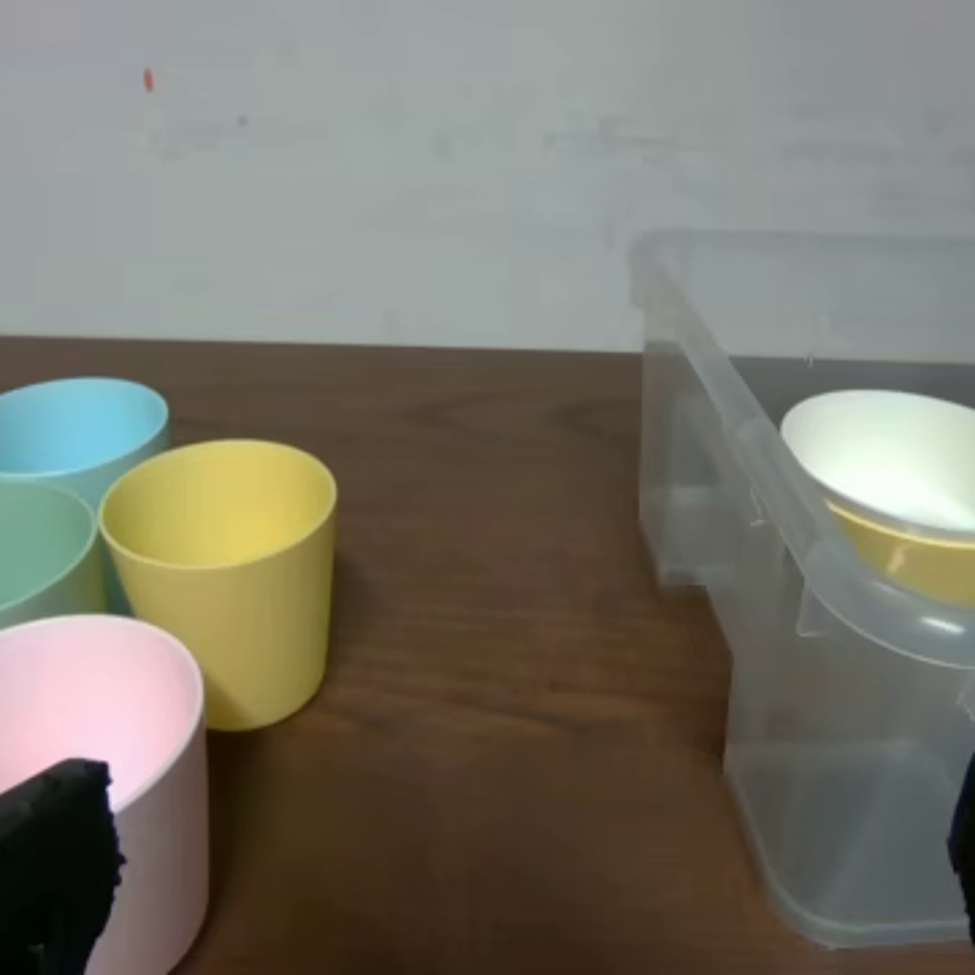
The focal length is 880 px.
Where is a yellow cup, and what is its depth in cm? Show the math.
Location: (220, 513)
Opposite edges: (219, 442), (219, 729)
Size in the image = 729 - 442 = 287 px
Physical size ≈ 10.3 cm
Depth = focal length · physical size / size in the image = 880 · 10.3 / 287 = 31.6 cm
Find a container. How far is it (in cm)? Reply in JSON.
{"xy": [886, 678], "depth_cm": 18.6}
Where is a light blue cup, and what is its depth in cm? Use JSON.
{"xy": [63, 431], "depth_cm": 35.8}
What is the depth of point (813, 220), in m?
0.556
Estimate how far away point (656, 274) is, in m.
0.344
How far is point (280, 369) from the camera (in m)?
0.573
